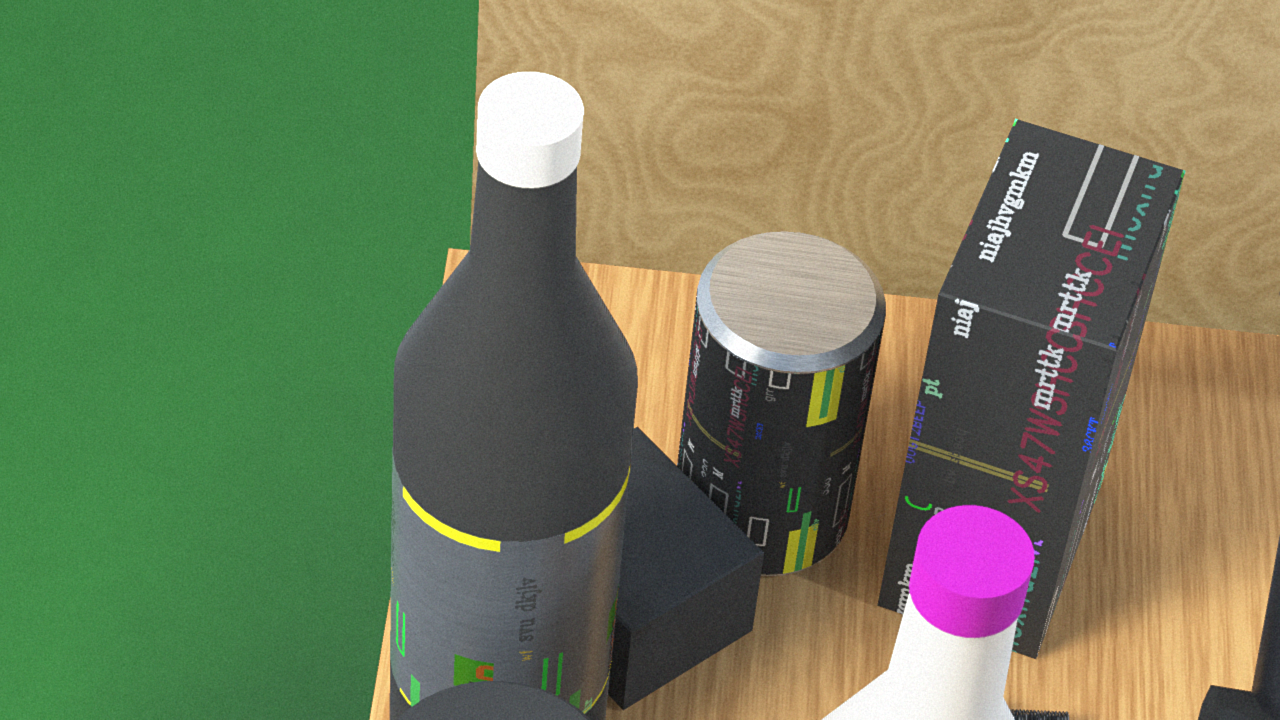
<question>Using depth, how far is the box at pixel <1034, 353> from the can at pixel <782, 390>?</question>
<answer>~9.4 cm</answer>
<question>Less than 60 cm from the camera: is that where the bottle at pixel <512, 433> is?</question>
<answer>No</answer>
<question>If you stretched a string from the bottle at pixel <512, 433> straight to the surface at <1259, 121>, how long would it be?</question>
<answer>~62.0 cm</answer>
